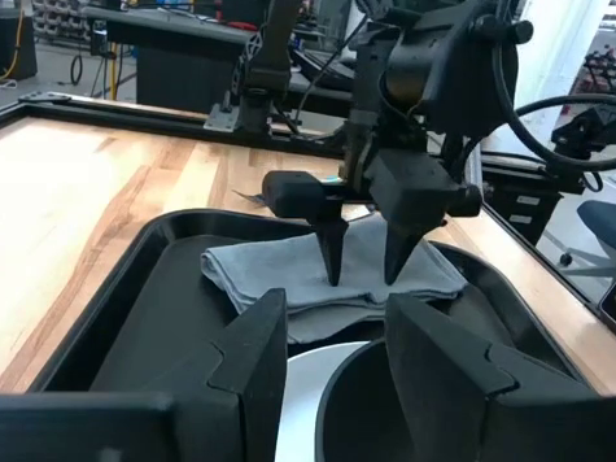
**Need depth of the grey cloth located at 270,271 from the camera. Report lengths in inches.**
14.6 in

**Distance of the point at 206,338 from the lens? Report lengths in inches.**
12.2 in

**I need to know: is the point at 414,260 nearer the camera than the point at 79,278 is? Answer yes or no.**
No

